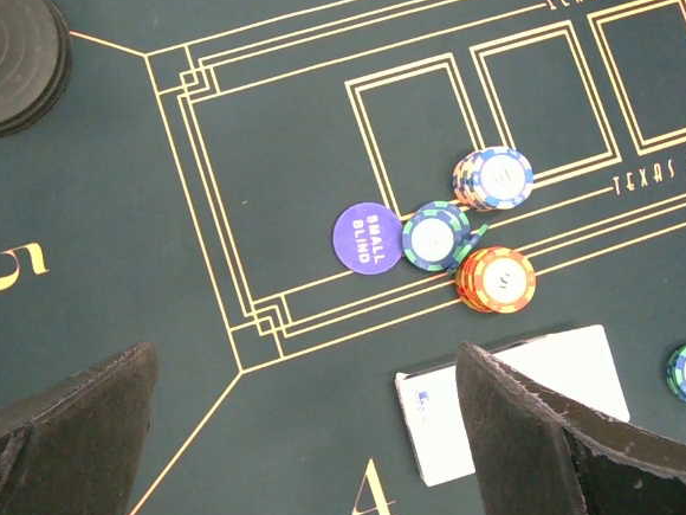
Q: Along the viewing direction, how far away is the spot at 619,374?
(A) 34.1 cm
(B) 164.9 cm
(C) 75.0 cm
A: A
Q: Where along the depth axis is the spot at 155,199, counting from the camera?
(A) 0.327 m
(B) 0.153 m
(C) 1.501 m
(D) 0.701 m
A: A
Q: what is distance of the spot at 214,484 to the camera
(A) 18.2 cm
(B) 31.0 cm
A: B
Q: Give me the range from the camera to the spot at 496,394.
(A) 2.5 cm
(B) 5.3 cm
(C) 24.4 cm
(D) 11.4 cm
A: D
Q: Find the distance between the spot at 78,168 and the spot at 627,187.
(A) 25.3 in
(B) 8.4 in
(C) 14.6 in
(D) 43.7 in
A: C
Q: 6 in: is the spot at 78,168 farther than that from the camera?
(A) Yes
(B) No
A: A
